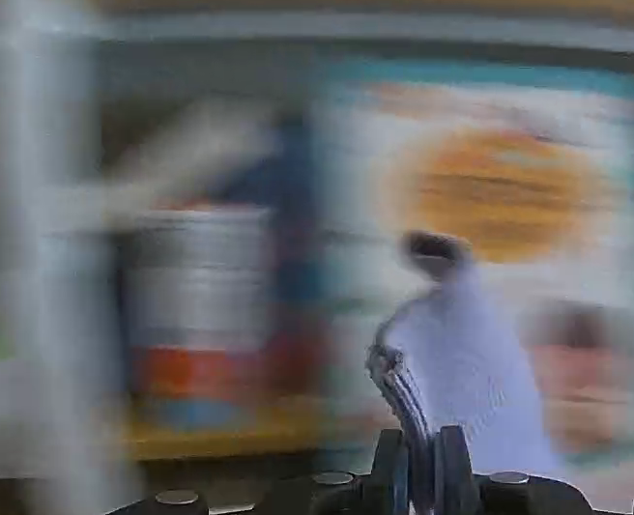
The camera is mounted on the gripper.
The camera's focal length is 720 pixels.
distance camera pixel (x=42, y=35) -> Looks like 37 centimeters.
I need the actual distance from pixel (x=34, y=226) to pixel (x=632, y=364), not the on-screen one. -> Around 40 centimeters, point to point.
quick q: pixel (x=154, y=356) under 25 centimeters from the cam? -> No
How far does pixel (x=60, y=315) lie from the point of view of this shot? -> Somewhere near 40 centimeters.
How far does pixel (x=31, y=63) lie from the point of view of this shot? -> Approximately 37 centimeters.
